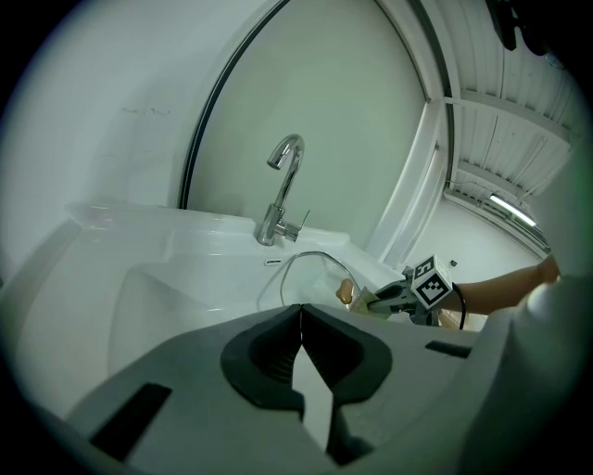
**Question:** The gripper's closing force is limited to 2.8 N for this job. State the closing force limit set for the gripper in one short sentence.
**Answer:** The gripper's closing force limit is 2.8 N.

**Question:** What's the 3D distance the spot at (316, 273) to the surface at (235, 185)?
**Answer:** 0.422 m

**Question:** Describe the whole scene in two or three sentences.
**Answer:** A gripper with dark jaws points toward a white sink with a curved metal tap. On the right, a person's arm reaches in beside another gripper that carries a cube with black-and-white markers. Behind the sink are pale walls and a large panel with a dark edge, and a light is on under the ribbed ceiling at the upper right.

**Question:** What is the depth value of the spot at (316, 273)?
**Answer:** 0.490 m

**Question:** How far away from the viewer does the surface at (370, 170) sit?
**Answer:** 0.839 m

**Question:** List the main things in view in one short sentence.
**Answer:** I can see a white sink, a chrome faucet, two grippers, a marker cube, a person's arm and a ceiling light.

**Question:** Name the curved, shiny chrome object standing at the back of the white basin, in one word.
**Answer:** Faucet

